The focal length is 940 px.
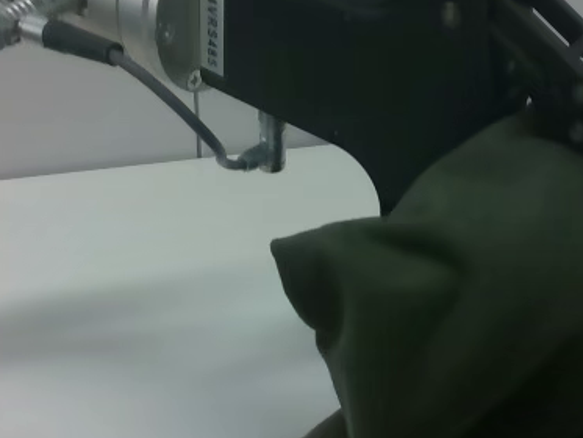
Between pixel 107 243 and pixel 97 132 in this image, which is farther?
pixel 97 132

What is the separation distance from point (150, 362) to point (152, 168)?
1.107 ft

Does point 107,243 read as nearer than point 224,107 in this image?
Yes

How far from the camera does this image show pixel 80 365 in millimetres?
482

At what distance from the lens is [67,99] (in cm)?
77.1

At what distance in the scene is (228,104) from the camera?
814 mm

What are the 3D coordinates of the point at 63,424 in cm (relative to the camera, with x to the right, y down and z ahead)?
(-10.4, 9.4, 43.0)

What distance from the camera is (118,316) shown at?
0.533 m

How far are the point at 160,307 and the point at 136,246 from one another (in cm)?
10.1

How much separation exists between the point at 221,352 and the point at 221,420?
0.066 m

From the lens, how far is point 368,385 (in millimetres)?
258

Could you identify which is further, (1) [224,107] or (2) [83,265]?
(1) [224,107]

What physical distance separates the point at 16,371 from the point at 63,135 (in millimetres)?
338

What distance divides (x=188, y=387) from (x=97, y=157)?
0.385m

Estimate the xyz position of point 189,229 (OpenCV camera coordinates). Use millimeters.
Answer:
(-70, 7, 656)

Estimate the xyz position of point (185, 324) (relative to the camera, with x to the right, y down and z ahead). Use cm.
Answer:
(-5.8, 5.8, 51.6)

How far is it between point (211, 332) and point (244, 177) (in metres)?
0.275

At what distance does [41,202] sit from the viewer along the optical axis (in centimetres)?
71.8

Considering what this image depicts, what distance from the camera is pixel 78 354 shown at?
1.617 ft

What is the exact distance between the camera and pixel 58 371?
1.566 feet

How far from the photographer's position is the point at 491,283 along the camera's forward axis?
25.2 cm
